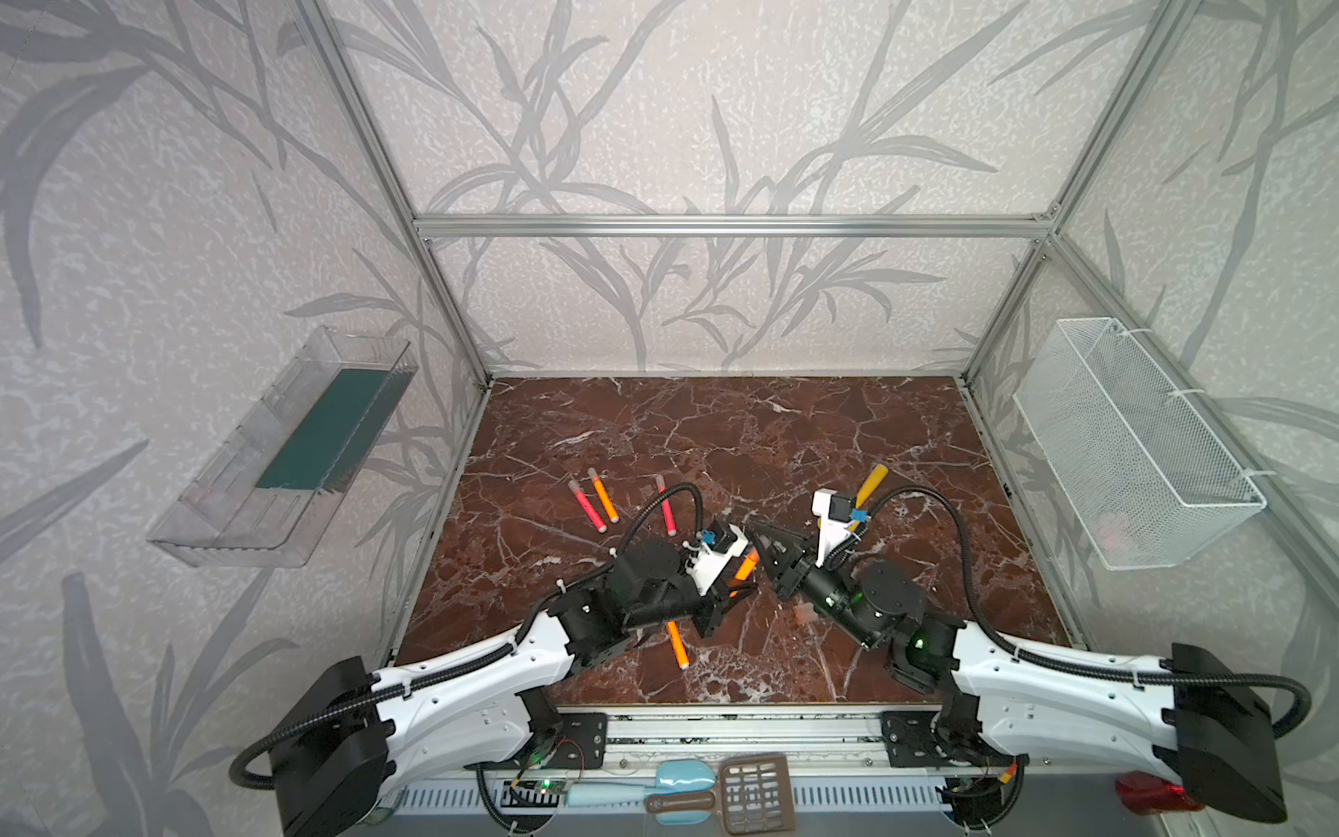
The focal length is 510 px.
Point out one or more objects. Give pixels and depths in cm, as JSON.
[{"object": "orange pen beside red", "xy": [593, 473], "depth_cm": 105.0}, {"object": "white wire mesh basket", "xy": [1152, 478], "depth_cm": 63.4}, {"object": "green circuit board", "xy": [517, 793], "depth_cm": 73.3}, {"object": "brown slotted spatula", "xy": [754, 795], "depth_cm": 71.5}]
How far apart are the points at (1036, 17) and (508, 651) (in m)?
1.086
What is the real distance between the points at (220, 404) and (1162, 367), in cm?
123.0
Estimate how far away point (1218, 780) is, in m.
0.428
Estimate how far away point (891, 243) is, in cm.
103.0
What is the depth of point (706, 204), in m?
0.960
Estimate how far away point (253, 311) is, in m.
0.649
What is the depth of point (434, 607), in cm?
88.3
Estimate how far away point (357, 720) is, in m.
0.475
